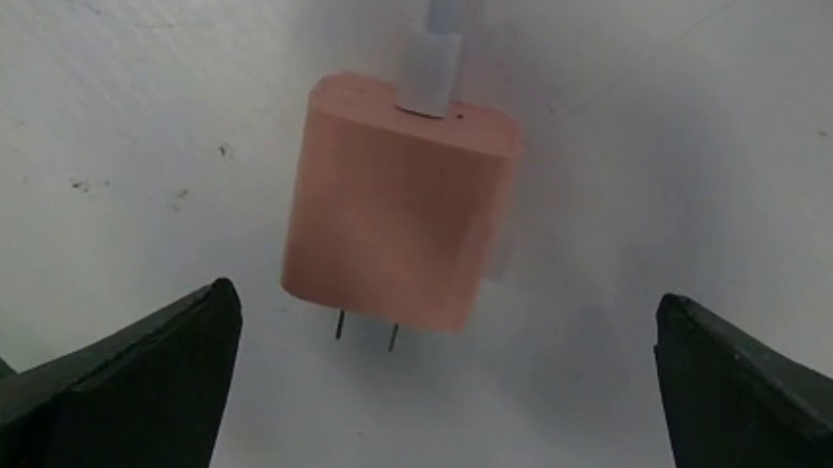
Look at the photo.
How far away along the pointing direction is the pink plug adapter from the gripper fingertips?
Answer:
1.8 cm
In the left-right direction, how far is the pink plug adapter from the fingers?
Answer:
Left: 0.9 cm
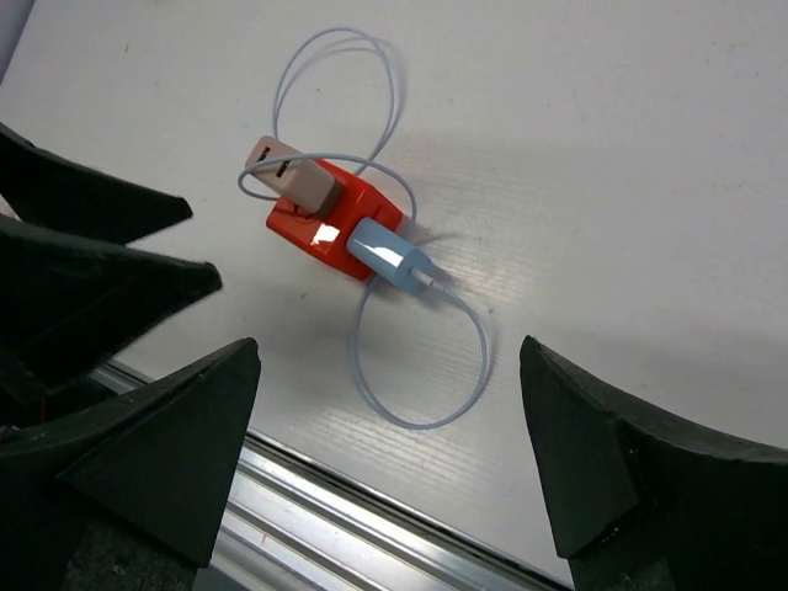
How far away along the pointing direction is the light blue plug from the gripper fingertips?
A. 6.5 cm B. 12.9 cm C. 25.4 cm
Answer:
B
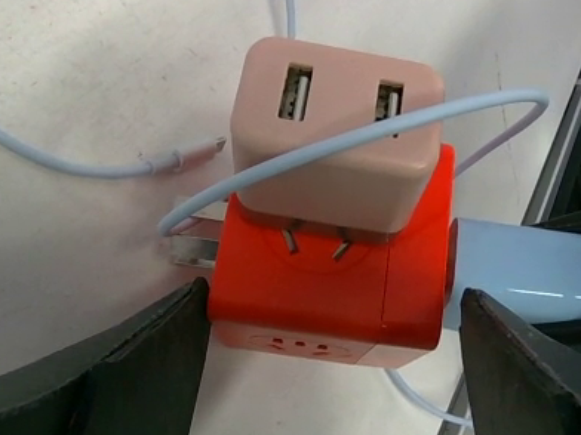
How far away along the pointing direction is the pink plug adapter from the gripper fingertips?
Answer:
1.1 cm
